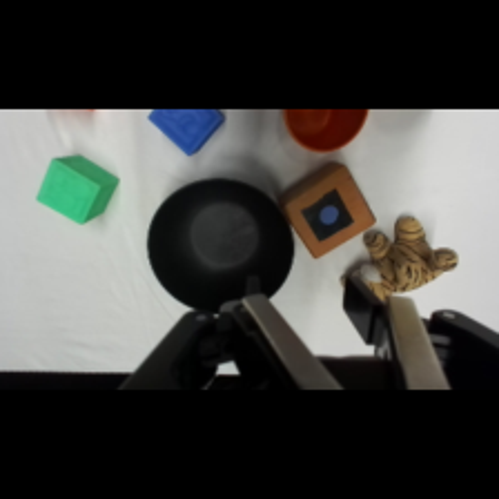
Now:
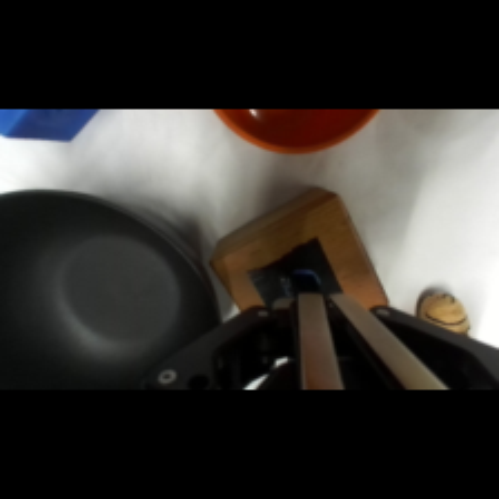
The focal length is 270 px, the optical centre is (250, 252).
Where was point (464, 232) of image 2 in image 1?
[418, 179]
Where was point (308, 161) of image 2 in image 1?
[327, 148]
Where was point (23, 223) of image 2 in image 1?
[185, 196]
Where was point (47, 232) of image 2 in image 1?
[190, 201]
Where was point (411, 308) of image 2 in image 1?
[391, 228]
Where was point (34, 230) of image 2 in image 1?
[186, 200]
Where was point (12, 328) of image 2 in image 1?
[173, 255]
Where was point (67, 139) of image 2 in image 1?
[197, 149]
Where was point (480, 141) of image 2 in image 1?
[421, 127]
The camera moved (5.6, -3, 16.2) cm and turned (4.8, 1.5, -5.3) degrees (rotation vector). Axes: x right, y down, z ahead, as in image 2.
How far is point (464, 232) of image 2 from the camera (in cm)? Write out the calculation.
Match in image 1: (418, 179)
Lens distortion: small
With the camera's turn undone = (418, 179) rotated by (-4.8, -1.5, 5.3) degrees = (411, 219)
Disparity in x = 411 - 464 = -53 px
Pixels from centre = 411 - 250 = 161 px
Depth = (focal length * move right - pixels from centre * move ahead) / disparity = (270 * 5.6 - 161 * 16.2) / (-53) = (1512 - 2608.2) / (-53) = -1096.2 / (-53) = 20.7 cm
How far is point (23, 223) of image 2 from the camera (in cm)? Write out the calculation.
Match in image 1: (185, 196)
Lens distortion: small
With the camera's turn undone = (185, 196) rotated by (-4.8, -1.5, 5.3) degrees = (183, 213)
Disparity in x = 183 - 23 = 160 px
Pixels from centre = 183 - 250 = -67 px
Depth = (focal length * move right - pixels from centre * move ahead) / disparity = (270 * 5.6 - (-67) * 16.2) / 160 = (1512 - (-1085.4)) / 160 = 2597.4 / 160 = 16.2 cm
